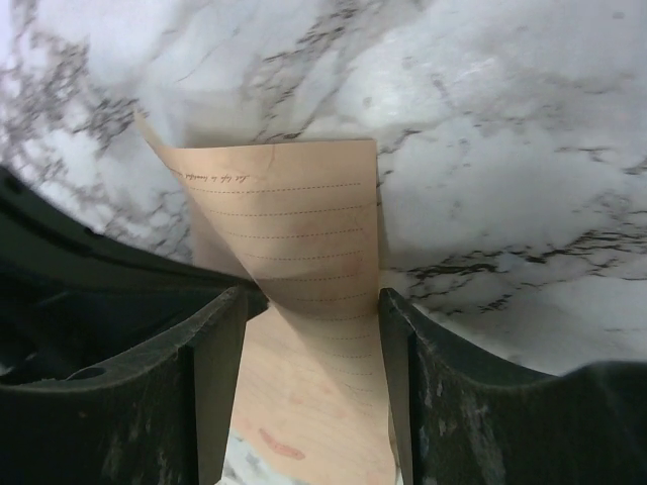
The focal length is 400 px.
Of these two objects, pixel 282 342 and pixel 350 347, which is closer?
pixel 350 347

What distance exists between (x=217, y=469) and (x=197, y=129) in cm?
14.6

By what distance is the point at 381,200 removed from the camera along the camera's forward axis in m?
0.146

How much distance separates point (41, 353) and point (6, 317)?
0.019m

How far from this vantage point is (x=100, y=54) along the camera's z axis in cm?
21.5

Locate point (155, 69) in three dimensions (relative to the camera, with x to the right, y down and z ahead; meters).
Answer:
(-0.084, -0.087, 0.193)

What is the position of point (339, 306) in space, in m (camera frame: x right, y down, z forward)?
(0.005, 0.026, 0.165)

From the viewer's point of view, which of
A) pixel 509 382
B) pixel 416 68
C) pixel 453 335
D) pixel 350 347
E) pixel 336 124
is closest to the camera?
pixel 509 382

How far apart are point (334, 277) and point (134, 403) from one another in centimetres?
10.0

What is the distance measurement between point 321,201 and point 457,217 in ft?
0.158

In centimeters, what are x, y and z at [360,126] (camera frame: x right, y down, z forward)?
(1.2, -4.2, 14.1)

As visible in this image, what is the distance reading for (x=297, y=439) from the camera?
0.766ft

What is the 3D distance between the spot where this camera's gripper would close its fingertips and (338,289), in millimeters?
16

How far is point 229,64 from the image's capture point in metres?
0.165

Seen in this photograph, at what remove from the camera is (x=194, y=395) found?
94 millimetres

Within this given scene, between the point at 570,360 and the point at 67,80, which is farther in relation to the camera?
the point at 67,80

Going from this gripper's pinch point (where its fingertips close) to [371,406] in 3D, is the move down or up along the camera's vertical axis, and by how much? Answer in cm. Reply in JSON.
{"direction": "down", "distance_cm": 5.7}

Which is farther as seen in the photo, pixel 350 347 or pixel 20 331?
pixel 350 347

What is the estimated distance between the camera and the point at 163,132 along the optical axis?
0.679ft

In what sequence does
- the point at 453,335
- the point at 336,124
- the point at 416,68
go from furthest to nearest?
the point at 336,124
the point at 416,68
the point at 453,335

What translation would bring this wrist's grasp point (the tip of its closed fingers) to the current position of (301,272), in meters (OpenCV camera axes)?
(-0.004, -0.009, 0.011)

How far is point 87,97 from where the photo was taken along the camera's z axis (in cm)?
23.8

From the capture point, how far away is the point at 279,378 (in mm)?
223

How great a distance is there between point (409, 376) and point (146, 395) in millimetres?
57

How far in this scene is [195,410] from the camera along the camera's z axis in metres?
0.094

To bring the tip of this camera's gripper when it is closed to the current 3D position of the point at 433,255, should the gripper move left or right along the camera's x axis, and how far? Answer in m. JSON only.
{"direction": "right", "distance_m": 0.044}
